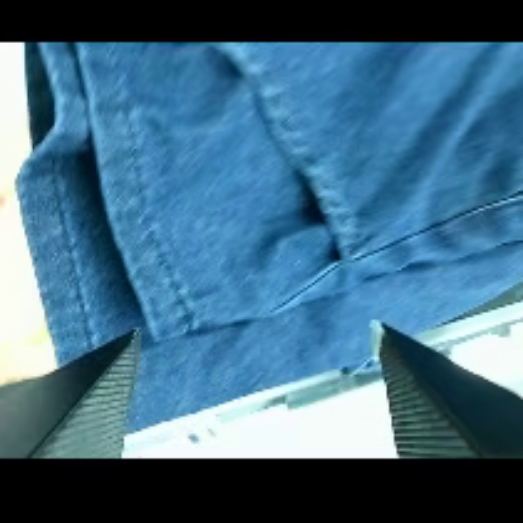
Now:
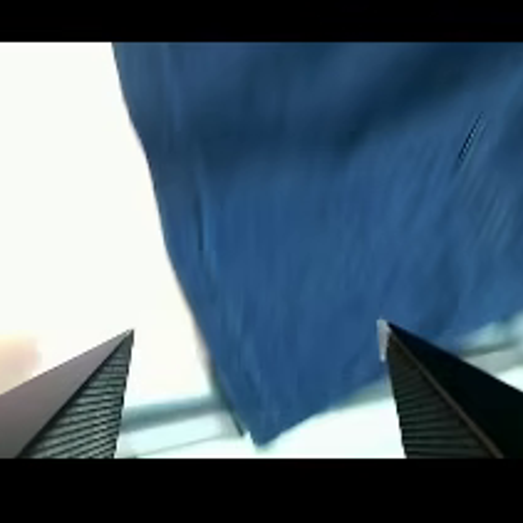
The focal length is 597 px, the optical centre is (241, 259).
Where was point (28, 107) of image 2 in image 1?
out of view
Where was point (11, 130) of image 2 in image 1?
out of view
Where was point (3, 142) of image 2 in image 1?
out of view
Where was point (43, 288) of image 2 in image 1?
out of view
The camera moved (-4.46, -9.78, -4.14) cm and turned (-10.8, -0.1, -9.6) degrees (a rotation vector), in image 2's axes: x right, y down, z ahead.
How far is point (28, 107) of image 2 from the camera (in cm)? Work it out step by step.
Match in image 1: out of view, so can't triangulate
Depth by eye ≈ 23.3 cm
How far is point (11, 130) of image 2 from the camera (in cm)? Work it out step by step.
Match in image 1: out of view, so can't triangulate
Depth by eye ≈ 23.4 cm
